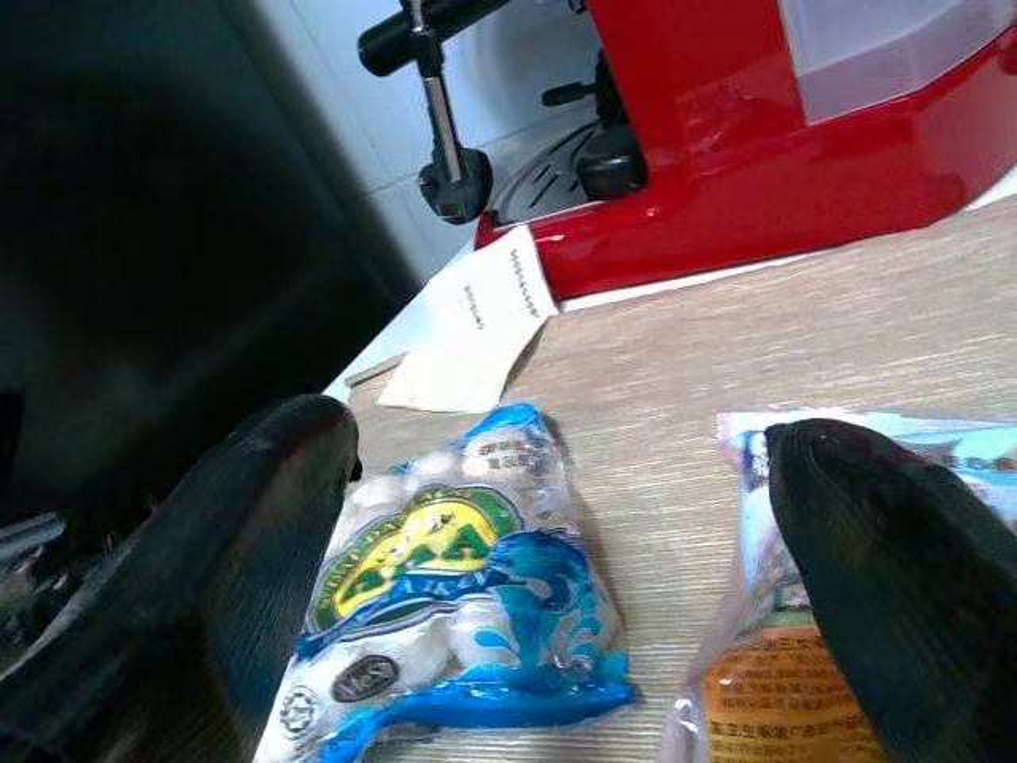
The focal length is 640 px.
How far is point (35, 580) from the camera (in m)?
0.399
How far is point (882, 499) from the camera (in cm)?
7.2
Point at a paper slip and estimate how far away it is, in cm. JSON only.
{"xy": [488, 301], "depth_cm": 34.5}
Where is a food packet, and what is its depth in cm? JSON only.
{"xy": [461, 612], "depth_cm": 16.3}
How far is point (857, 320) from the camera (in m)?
0.219
